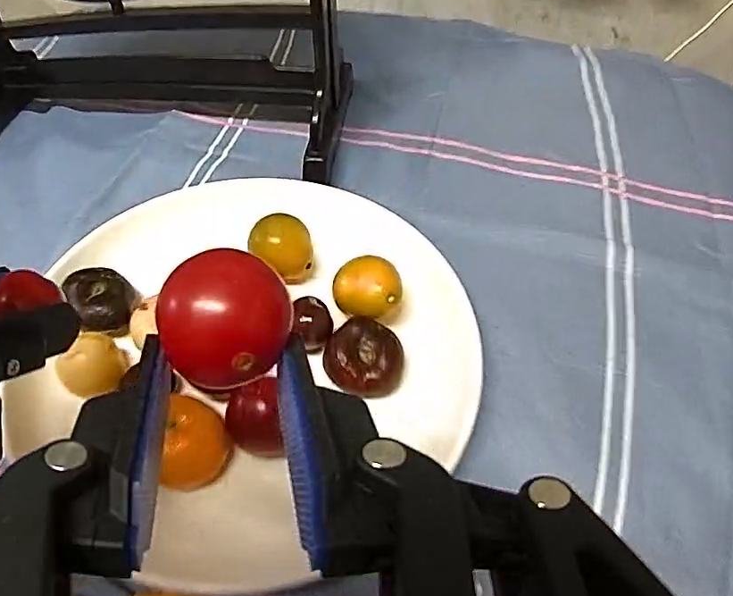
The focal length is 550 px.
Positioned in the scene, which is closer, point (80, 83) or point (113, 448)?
point (113, 448)

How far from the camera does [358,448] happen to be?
88mm

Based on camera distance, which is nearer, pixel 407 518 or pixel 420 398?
pixel 407 518

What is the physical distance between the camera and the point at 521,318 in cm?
31.3

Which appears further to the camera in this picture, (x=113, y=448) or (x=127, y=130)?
(x=127, y=130)

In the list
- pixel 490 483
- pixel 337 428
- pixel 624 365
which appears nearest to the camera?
pixel 337 428

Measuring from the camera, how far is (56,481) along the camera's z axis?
0.221 ft

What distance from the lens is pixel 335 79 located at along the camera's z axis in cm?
38.7

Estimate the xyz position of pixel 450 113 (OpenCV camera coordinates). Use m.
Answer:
(0.072, -0.145, 0.425)

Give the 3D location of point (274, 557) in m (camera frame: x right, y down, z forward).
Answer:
(-0.034, 0.116, 0.224)

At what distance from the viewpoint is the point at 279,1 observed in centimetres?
98.4

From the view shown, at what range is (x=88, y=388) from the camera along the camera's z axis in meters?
0.258

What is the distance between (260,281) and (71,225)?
313 mm

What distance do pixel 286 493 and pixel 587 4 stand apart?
3.210ft

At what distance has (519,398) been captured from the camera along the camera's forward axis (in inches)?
11.22

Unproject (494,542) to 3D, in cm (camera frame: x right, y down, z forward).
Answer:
(2.1, 3.7, 7.6)

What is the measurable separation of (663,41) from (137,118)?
0.952 meters

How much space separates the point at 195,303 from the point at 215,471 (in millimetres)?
160

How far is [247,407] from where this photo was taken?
0.806 feet

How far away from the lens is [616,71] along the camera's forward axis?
451 mm

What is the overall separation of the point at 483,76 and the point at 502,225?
0.177 meters

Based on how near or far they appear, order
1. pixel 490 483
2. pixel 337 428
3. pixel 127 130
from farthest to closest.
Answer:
pixel 127 130
pixel 490 483
pixel 337 428

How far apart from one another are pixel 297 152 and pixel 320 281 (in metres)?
0.137
